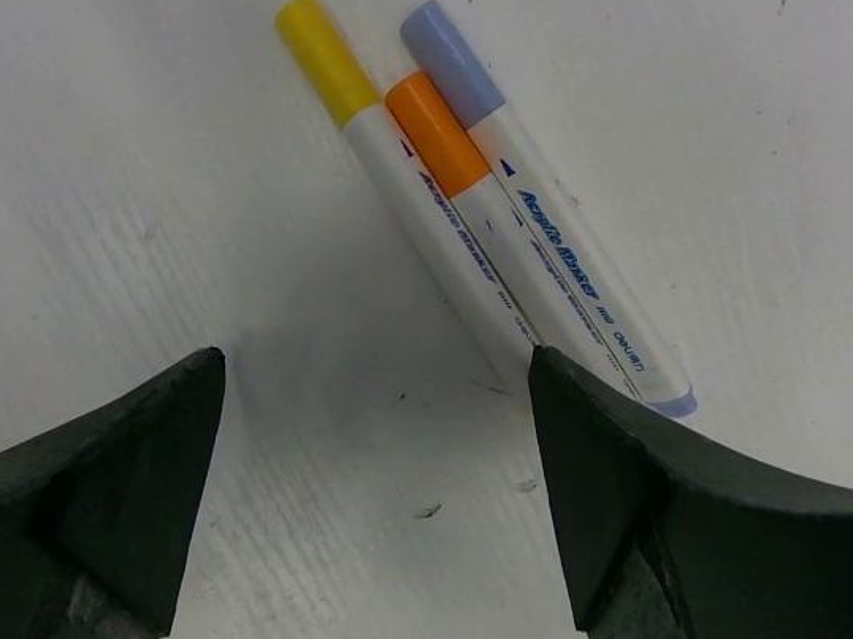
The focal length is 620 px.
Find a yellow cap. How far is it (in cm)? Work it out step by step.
Pixel: (316, 43)
Edges: (289, 4), (359, 112)
Span in pixels = √((359 − 289)² + (112 − 4)²) = 129 px
Physical span ≈ 3.2 cm
Depth = focal length × physical span / span in pixels = 620 × 3.2 / 129 = 15.4 cm
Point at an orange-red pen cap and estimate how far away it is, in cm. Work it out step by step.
Pixel: (414, 100)
Edges: (400, 81), (470, 185)
Span in pixels = √((470 − 400)² + (185 − 81)²) = 125 px
Physical span ≈ 3.1 cm
Depth = focal length × physical span / span in pixels = 620 × 3.1 / 125 = 15.4 cm
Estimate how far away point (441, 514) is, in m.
0.167
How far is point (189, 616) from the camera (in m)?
0.166
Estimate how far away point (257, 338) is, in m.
0.161
